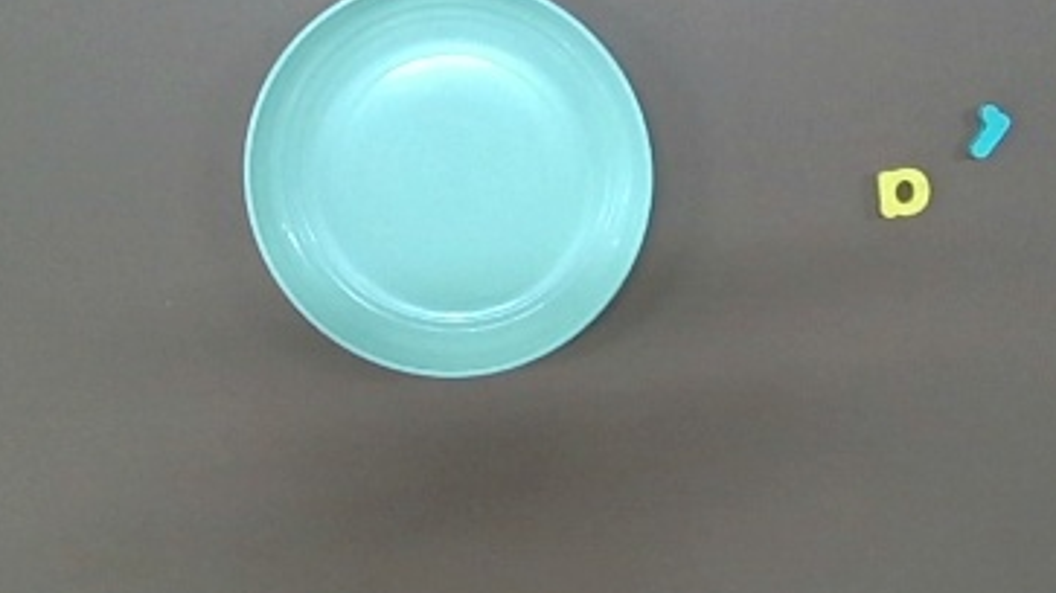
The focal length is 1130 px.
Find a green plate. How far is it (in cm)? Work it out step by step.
Pixel: (452, 167)
Opposite edges: (245, 175), (650, 175)
Size in the image = 650 - 245 = 405 px
Physical size ≈ 19.7 cm
Distance from the camera = focal length × physical size / size in the image = 1130 × 19.7 / 405 = 55.0 cm
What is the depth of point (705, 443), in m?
0.596
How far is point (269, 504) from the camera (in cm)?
60.1
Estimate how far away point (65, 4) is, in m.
0.558
